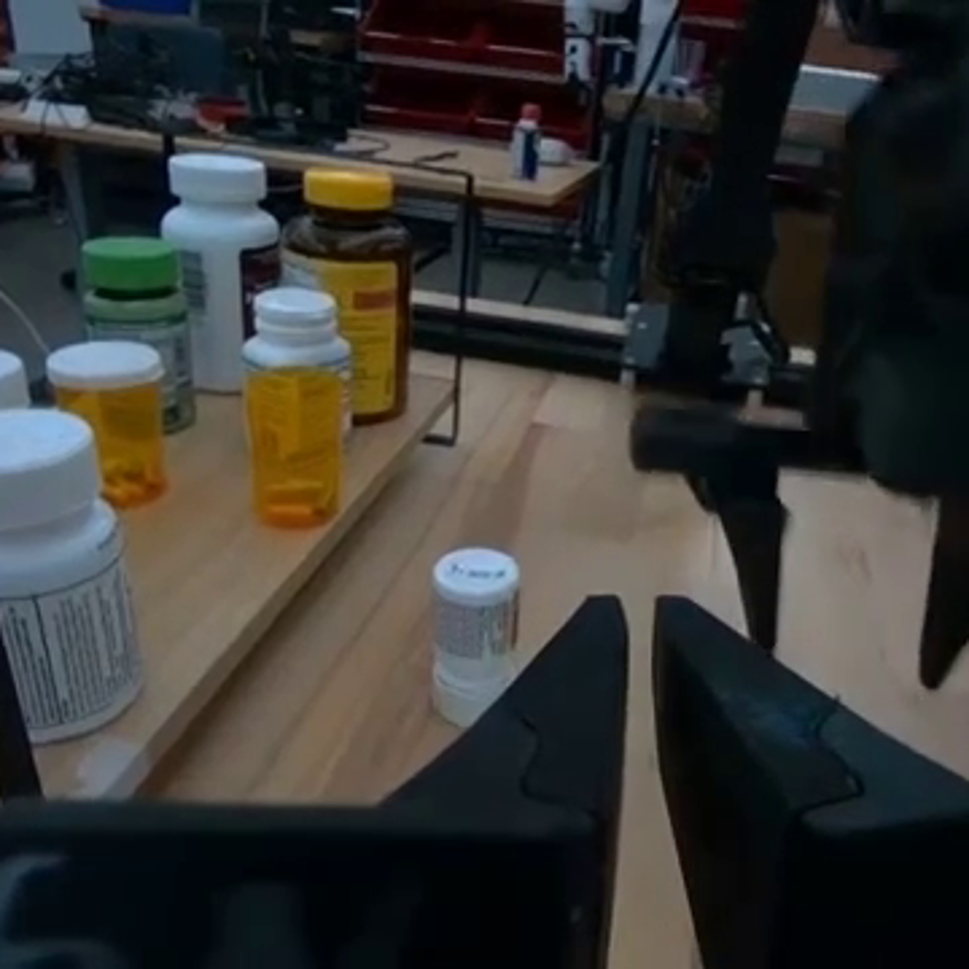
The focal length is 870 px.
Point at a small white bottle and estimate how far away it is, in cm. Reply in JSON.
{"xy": [47, 526], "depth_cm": 24.7}
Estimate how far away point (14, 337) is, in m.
2.843
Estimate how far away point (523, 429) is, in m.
0.643
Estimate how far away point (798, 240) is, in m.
2.539
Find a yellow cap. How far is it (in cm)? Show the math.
Location: (340, 189)
Edge pixels: (305, 191), (391, 191)
Apparent size = 391 − 305 = 86 px
Physical size ≈ 4.5 cm
Distance = focal length × physical size ÷ apparent size = 870 × 4.5 ÷ 86 = 45.5 cm
